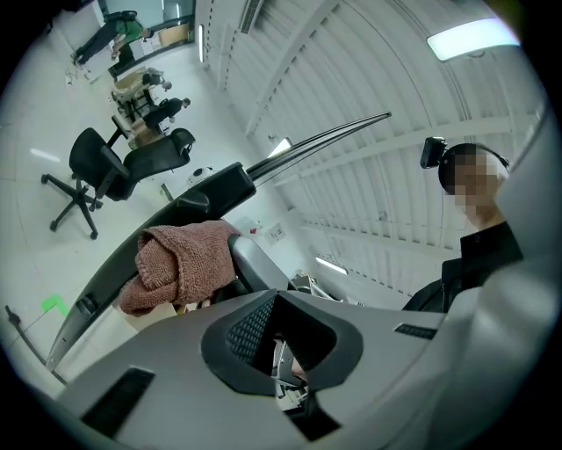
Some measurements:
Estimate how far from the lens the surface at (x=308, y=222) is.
394 cm
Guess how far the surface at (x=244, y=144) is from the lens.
325 cm
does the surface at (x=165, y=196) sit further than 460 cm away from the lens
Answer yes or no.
No
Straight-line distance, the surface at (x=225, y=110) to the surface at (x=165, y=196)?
276 cm
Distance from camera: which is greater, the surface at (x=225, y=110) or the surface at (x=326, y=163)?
The surface at (x=225, y=110)
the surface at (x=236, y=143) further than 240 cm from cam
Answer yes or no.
Yes
